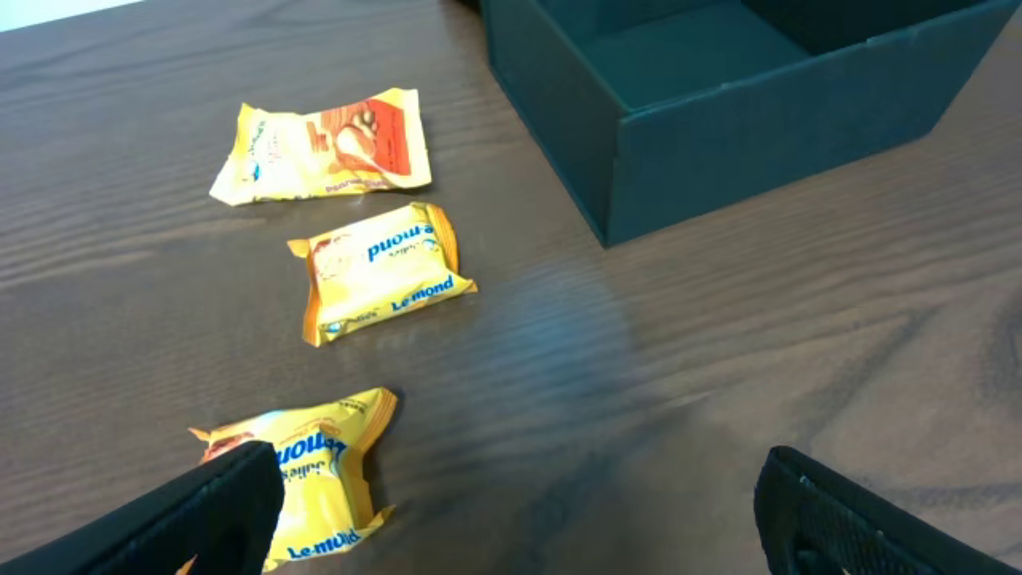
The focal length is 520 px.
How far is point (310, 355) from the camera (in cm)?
23.8
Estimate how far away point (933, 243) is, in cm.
24.8
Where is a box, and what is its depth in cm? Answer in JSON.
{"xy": [693, 101], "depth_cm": 20.3}
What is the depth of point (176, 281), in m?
0.271
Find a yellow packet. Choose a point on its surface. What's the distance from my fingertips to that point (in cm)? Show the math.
Where the fingertips would meet: at (509, 472), depth: about 9.5 cm
Yellow packet: at (345, 150), depth: about 28.0 cm
Ahead = object depth - fingertip depth = 28.0 - 9.5 = 18.5 cm
Right of the fingertips: about -9.1 cm
Down from the fingertips: about -10.8 cm
Straight-line distance = sqrt(ahead^2 + right^2 + down^2) = sqrt(18.5^2 + (-9.1)^2 + (-10.8)^2) = 23.3 cm
